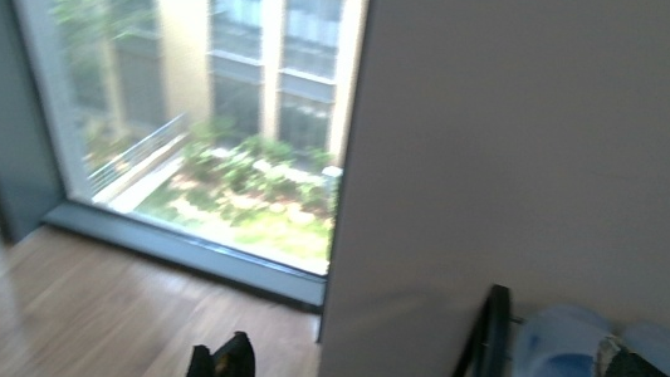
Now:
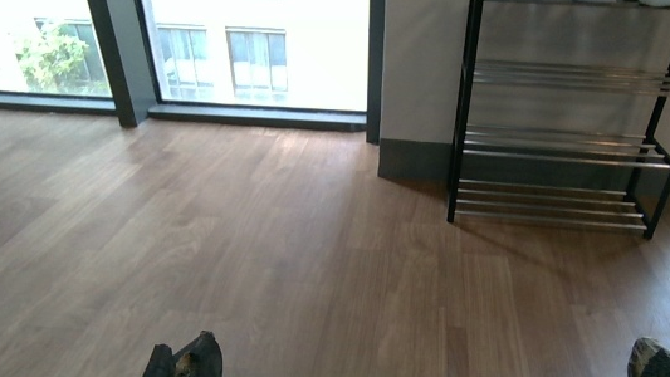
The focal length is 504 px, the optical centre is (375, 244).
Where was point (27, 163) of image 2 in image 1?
hidden
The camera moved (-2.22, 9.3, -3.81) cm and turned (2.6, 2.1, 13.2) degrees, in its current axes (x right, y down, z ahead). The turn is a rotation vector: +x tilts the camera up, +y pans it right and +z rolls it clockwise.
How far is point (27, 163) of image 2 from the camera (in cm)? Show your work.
Match in image 1: hidden, so can't triangulate
Depth by eye ~ 147.8 cm
